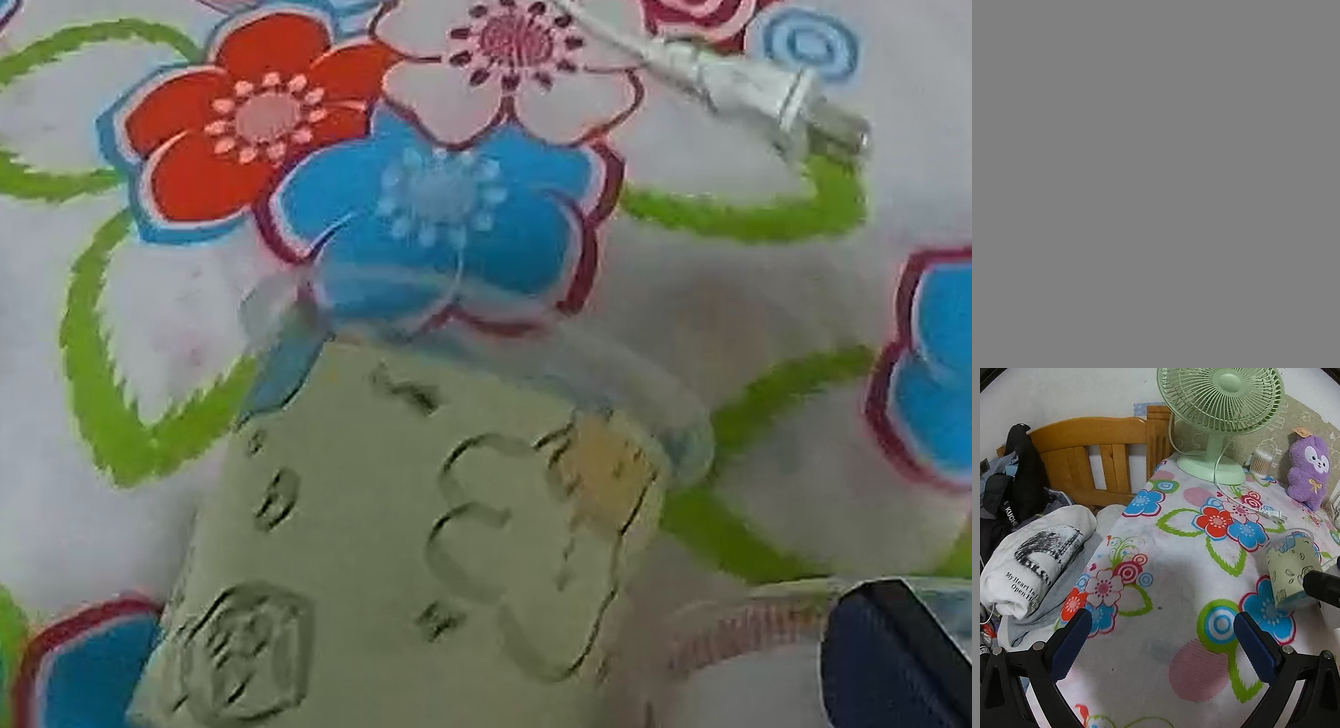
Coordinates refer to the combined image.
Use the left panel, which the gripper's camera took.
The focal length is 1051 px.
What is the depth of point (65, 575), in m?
0.190
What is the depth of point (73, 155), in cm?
24.5
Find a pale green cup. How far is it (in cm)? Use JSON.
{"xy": [411, 613], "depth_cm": 12.0}
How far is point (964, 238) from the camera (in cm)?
21.6
